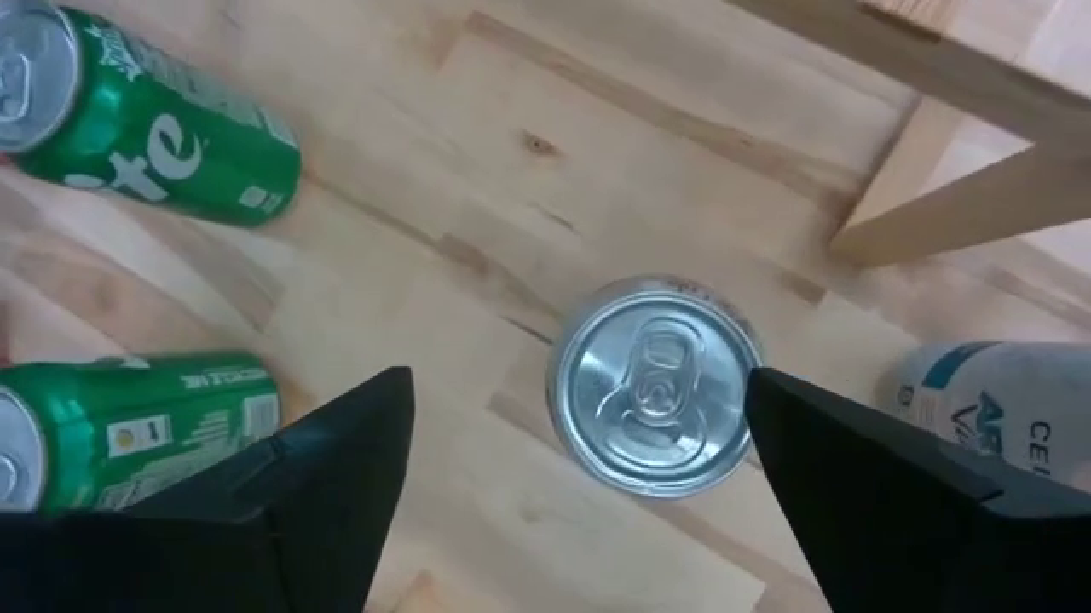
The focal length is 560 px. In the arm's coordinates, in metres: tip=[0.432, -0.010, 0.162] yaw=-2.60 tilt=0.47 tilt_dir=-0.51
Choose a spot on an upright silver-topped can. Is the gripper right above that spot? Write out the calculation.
Upright silver-topped can: at (657, 390)
Spot straight below the gripper: (618, 378)
Error right in the picture: about 0.010 m
Error up in the picture: about -0.003 m
Picture right, in the arm's axes = (cos(yaw), sin(yaw)) = (cos(-2.60), sin(-2.60)) = (-0.857, -0.516)
Picture up, in the arm's axes = (-sin(yaw), cos(yaw)) = (0.516, -0.857)
Move = error right * picture right + error up * picture up = 0.010 * (-0.857, -0.516) + (-0.003) * (0.516, -0.857) = (-0.010, -0.003) m
New position = tip + move = (0.432, -0.010) + (-0.010, -0.003) = (0.422, -0.013) m
Length of the move = sqrt((-0.010)^2 + (-0.003)^2) = 0.010 m
Lined up (within 0.02 m)? 0.010 < 0.02, so yes
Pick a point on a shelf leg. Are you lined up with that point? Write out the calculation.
Shelf leg: at (955, 203)
Spot straight below the gripper: (618, 378)
Error right in the picture: about 0.094 m
Error up in the picture: about 0.050 m
Picture right, in the arm's axes = (cos(yaw), sin(yaw)) = (cos(-2.60), sin(-2.60)) = (-0.857, -0.516)
Picture up, in the arm's axes = (-sin(yaw), cos(yaw)) = (0.516, -0.857)
Move = error right * picture right + error up * picture up = 0.094 * (-0.857, -0.516) + 0.050 * (0.516, -0.857) = (-0.055, -0.091) m
New position = tip + move = (0.432, -0.010) + (-0.055, -0.091) = (0.377, -0.101) m
Length of the move = sqrt((-0.055)^2 + (-0.091)^2) = 0.106 m
Lined up (within 0.02 m)? 0.106 >= 0.02, so no
